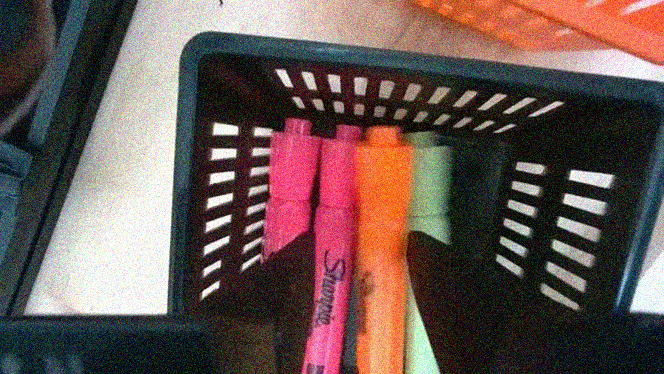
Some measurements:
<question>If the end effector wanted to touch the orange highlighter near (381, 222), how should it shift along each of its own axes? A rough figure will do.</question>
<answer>Right 4 mm / up 12 mm / back 6 mm.</answer>
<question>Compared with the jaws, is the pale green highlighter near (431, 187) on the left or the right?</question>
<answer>Right.</answer>
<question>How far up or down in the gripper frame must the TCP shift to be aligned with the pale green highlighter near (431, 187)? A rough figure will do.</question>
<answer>Up 21 mm.</answer>
